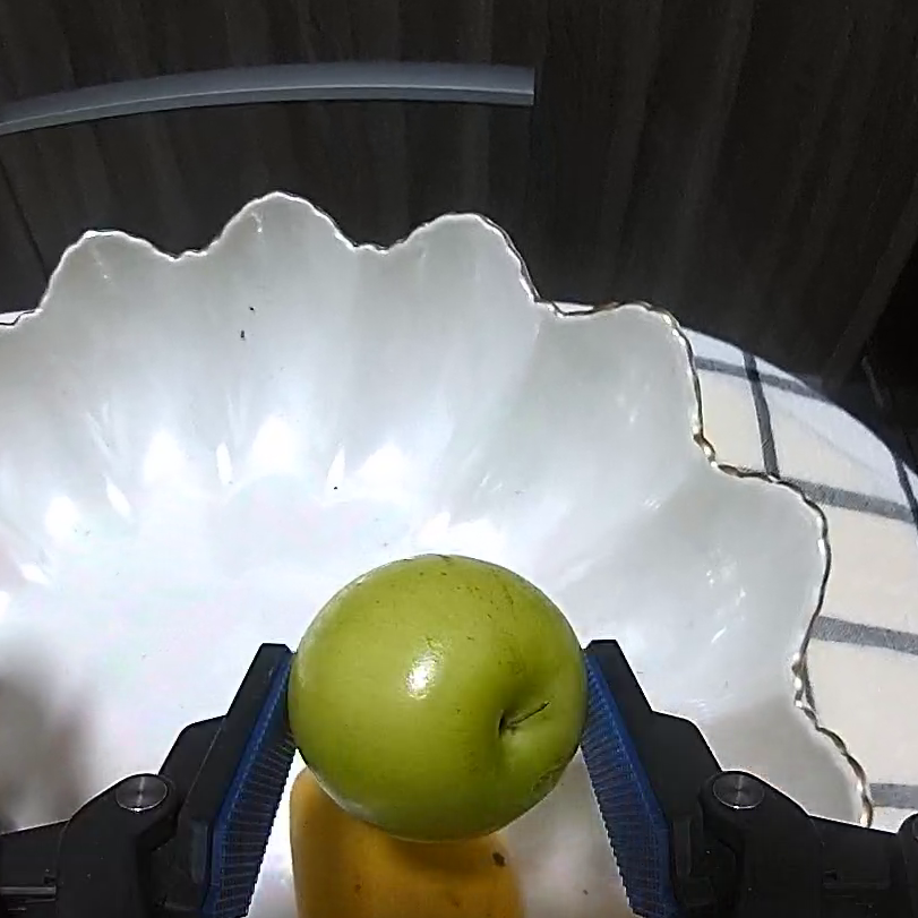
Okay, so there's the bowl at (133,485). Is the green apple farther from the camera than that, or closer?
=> closer
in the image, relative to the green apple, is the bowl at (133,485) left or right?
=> left
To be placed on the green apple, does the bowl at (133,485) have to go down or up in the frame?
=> down
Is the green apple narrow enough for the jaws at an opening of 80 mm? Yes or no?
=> yes
